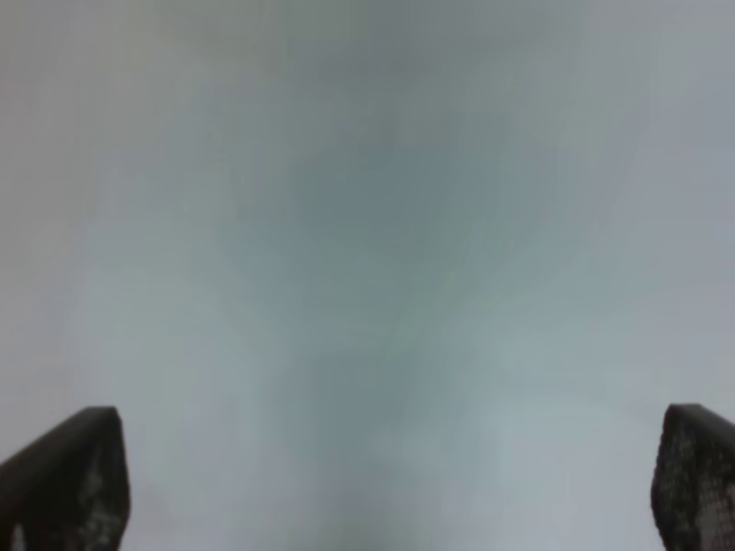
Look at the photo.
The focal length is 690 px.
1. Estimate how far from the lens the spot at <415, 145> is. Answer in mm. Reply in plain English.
The spot at <415, 145> sits 310 millimetres from the camera.
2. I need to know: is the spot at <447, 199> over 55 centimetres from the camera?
No.
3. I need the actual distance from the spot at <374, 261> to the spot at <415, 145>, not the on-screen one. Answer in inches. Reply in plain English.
The spot at <415, 145> lies at a distance from the spot at <374, 261> of about 2 inches.
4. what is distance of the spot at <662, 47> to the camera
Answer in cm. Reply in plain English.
The distance between the lens and the spot at <662, 47> is 30 centimetres.
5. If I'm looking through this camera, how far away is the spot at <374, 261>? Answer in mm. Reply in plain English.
In this image, the depth of the spot at <374, 261> is roughly 322 millimetres.
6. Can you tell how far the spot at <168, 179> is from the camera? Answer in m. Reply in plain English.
Measured from the camera, the spot at <168, 179> is 0.31 metres away.
